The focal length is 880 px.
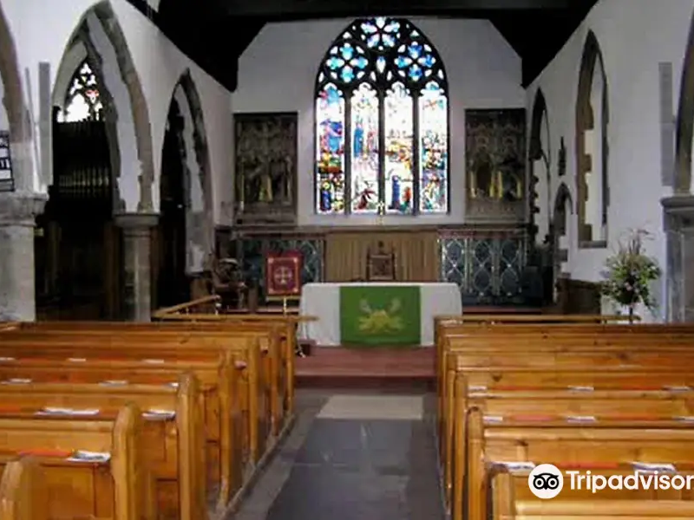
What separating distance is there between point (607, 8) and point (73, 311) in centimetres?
764

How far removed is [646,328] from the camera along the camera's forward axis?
6508 mm

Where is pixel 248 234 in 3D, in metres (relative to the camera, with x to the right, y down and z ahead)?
(-1.79, -0.46, 16.01)

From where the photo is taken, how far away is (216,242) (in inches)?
579

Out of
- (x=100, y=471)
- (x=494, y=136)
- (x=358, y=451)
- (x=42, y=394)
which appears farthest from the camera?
(x=494, y=136)

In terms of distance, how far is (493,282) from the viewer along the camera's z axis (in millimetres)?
15785

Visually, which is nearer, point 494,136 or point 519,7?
point 519,7

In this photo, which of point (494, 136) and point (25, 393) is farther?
point (494, 136)

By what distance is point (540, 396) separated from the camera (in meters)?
3.43

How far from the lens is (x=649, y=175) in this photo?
28.9 feet

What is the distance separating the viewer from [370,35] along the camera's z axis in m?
16.6

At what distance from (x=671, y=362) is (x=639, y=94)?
5.29m

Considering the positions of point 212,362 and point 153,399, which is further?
point 212,362

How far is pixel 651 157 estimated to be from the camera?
8.69 metres

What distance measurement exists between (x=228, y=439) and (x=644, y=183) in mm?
5981

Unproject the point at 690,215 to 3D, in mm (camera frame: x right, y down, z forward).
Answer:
(3025, -393, 7830)

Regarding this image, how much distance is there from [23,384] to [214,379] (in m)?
1.01

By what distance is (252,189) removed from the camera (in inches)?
642

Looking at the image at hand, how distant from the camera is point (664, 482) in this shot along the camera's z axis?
2656 millimetres

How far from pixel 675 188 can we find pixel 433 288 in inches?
150

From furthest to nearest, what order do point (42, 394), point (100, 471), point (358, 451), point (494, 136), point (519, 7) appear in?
point (494, 136)
point (519, 7)
point (358, 451)
point (42, 394)
point (100, 471)

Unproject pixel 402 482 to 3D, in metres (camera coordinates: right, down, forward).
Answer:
(0.33, 1.32, 5.25)

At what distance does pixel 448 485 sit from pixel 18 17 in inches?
215
